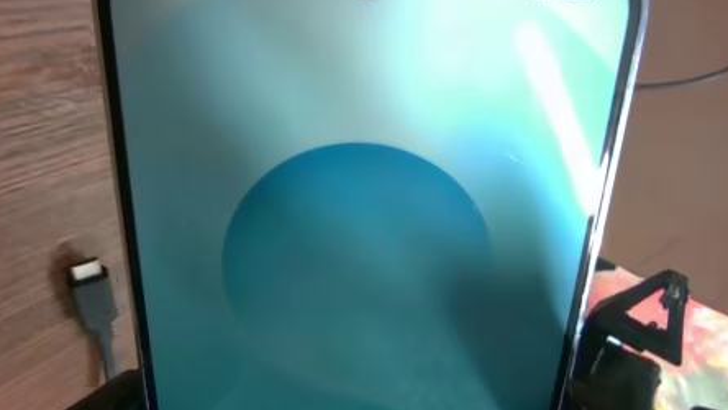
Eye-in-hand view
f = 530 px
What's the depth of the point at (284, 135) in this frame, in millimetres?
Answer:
In this image, the depth of the point at (284, 135) is roughly 68 millimetres.
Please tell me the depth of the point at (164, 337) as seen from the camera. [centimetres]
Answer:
From the lens, the point at (164, 337) is about 7.7 centimetres away.
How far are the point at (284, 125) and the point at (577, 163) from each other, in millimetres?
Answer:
The Euclidean distance from the point at (284, 125) to the point at (577, 163) measures 38 millimetres.
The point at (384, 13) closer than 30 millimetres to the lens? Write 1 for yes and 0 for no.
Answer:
0
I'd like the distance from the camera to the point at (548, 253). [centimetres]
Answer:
From the lens, the point at (548, 253) is about 7.4 centimetres away.
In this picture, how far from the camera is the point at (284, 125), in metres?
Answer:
Measured from the camera, the point at (284, 125) is 0.068 metres away.
